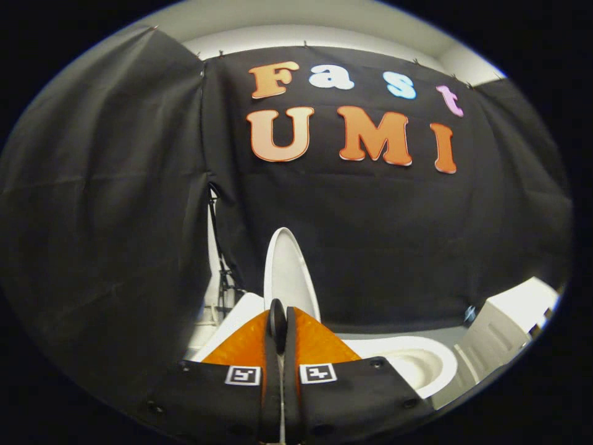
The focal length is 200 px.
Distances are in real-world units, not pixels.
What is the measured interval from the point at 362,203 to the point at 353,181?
131 millimetres

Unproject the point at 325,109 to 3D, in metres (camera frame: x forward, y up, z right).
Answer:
(0.875, 0.658, 0.161)

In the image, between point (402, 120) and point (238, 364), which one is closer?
point (238, 364)

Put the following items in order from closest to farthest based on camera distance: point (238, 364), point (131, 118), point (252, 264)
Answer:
point (238, 364), point (131, 118), point (252, 264)

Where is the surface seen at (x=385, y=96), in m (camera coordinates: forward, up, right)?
(0.819, 0.790, 0.500)

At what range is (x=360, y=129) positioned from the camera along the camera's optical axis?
876mm

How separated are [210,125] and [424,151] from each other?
116.0cm

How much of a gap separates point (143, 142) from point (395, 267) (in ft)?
4.584

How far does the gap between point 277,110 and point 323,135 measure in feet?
0.961

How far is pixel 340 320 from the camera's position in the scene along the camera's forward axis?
3.962 ft

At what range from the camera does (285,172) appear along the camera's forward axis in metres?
0.993

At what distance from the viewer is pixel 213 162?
1.004 meters

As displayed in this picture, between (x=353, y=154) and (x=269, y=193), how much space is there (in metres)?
0.485

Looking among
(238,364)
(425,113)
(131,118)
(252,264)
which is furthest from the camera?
(252,264)

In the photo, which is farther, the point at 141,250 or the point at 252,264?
the point at 252,264

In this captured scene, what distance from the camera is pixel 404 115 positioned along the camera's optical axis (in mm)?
825

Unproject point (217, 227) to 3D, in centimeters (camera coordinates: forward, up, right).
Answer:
(111.6, -2.8, -46.1)

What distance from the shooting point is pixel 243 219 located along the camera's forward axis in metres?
1.175

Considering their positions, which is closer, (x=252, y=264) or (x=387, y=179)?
(x=387, y=179)

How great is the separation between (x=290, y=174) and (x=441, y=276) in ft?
3.786

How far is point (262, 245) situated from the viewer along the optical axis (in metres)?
1.173

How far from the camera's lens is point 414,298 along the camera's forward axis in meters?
1.060

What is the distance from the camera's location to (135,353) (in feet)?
1.395
